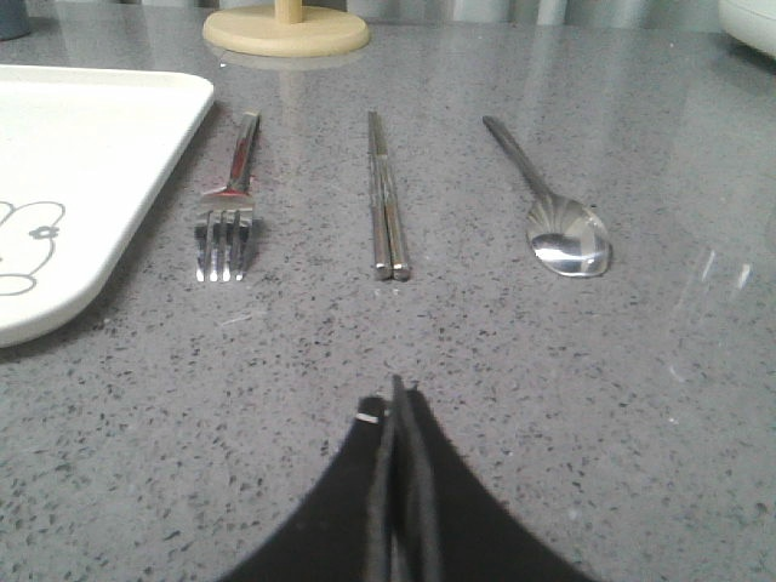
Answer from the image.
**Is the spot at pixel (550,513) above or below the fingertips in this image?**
The spot at pixel (550,513) appears below the fingertips in the image.

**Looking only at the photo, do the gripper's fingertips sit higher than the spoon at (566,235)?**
No.

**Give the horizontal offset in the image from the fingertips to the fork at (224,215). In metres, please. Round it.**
With respect to the gripper tips, the lateral displacement of the fork at (224,215) is 0.07 m left.

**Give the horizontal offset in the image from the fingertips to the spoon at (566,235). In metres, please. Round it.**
With respect to the gripper tips, the lateral displacement of the spoon at (566,235) is 0.08 m right.

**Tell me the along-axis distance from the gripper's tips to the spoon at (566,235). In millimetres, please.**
Depth-wise, along the approach, the spoon at (566,235) lies in front of the fingers by 165 mm.

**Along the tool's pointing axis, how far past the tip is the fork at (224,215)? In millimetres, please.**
Measured along the approach axis, the fingertips are short of the fork at (224,215) by 146 mm.

